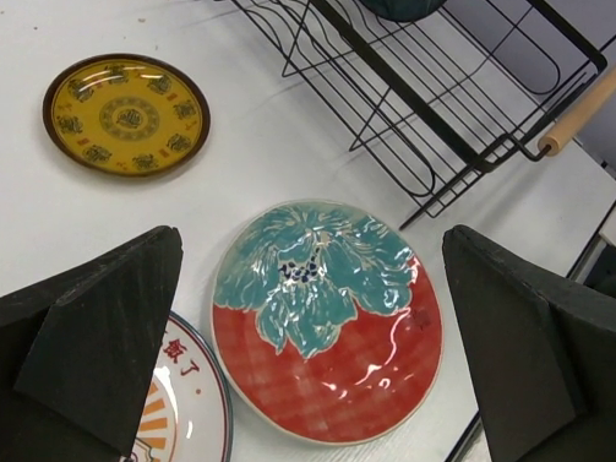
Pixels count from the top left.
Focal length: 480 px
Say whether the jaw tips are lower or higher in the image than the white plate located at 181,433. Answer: Higher.
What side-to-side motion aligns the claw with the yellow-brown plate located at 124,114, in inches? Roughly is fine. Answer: 8 in left.
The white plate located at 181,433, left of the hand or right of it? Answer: Left.
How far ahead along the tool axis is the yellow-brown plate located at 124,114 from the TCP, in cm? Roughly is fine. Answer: ~26 cm.
